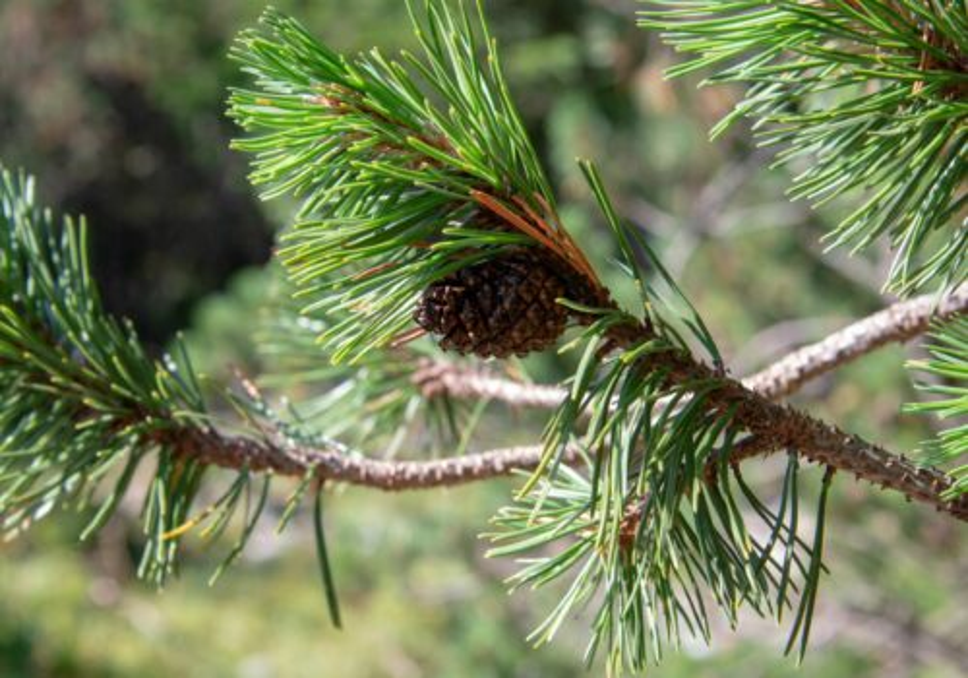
Input: Along the viewing direction, how far away is the thin branch located at (x=355, y=465)?
Output: 18.9 inches
Input: Judging by the image, how wide do you think the thin branch located at (x=355, y=465) is?
Output: 0.3 inches
